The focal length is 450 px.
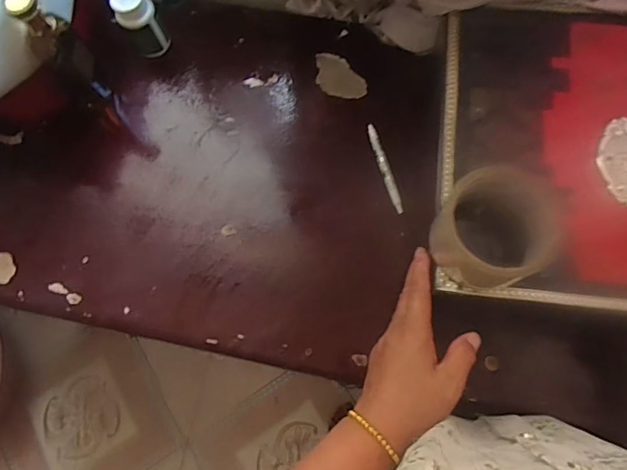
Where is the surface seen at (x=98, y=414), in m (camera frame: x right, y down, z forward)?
(-0.586, 0.490, 1.255)

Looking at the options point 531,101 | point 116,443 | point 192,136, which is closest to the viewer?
point 531,101

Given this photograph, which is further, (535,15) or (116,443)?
(116,443)

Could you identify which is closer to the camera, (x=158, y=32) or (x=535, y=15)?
(x=535, y=15)

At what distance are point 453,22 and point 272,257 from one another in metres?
0.320

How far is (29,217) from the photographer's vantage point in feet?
1.842

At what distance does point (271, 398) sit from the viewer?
4.150 feet

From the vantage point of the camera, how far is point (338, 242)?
52.8 centimetres

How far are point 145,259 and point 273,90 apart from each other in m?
0.270

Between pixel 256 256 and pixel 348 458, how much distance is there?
0.265m

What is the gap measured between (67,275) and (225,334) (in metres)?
0.203

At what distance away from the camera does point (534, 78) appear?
0.428m

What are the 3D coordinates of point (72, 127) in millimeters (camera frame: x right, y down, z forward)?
(-307, -137, 583)

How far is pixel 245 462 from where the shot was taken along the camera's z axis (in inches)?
47.86

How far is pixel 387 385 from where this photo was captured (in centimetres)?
34.6

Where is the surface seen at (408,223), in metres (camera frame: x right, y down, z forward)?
(0.111, -0.014, 0.519)

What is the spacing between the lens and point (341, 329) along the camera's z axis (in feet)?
1.646

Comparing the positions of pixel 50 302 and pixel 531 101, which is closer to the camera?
pixel 531 101

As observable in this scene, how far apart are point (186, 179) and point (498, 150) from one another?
365 mm

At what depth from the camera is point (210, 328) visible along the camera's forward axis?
0.508m

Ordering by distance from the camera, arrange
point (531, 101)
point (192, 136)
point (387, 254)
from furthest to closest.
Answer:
point (192, 136)
point (387, 254)
point (531, 101)

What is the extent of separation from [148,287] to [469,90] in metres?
0.410

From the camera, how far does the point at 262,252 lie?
0.529 metres
